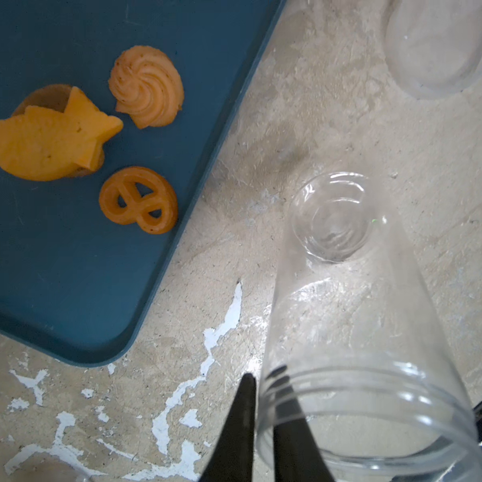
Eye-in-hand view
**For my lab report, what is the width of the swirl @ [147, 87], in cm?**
3.8 cm

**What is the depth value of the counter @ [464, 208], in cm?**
18.6 cm

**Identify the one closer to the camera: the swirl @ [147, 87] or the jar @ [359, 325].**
the swirl

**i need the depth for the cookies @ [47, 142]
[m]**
0.140 m

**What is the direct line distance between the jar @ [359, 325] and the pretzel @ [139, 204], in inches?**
6.7 in

